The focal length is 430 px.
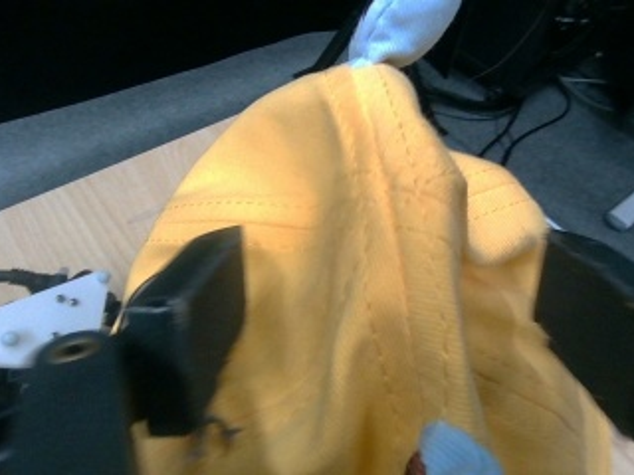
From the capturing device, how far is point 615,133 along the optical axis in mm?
1529

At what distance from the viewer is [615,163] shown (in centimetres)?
143.1

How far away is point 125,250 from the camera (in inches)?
16.15

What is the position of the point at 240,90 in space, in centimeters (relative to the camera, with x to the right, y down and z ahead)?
(-24.1, -47.2, 139.5)

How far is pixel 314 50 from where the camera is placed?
1.548 m

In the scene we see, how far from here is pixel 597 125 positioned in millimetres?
1550

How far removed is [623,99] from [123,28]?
156.6 centimetres

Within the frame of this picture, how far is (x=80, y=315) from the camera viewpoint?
244 millimetres

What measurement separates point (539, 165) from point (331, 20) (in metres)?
0.897

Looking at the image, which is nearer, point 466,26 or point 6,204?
point 6,204

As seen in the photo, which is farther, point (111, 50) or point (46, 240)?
point (111, 50)

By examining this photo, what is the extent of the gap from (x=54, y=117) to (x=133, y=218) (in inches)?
41.68

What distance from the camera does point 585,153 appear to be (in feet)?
4.763

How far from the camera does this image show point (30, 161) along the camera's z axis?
3.879 feet

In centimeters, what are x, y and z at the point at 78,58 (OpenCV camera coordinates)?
(-62.8, -47.4, 117.8)

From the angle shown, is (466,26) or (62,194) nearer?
(62,194)

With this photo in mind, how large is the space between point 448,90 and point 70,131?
49.81 inches
